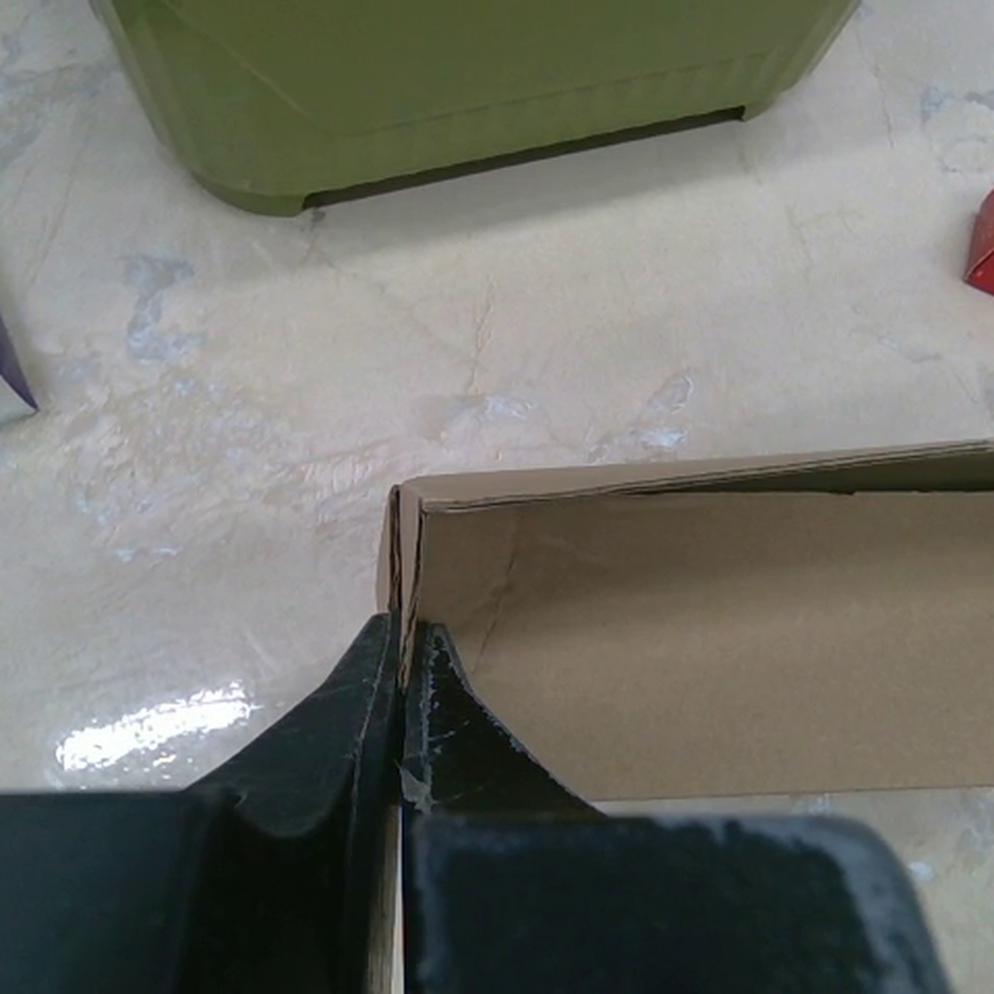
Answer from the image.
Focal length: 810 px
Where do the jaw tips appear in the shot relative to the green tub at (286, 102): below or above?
below

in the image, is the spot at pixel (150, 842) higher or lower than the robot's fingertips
lower

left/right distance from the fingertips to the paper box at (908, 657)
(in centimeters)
right 9.8

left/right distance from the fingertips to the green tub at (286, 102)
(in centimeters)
left 5.4

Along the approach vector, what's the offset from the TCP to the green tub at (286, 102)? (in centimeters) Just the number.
23.5

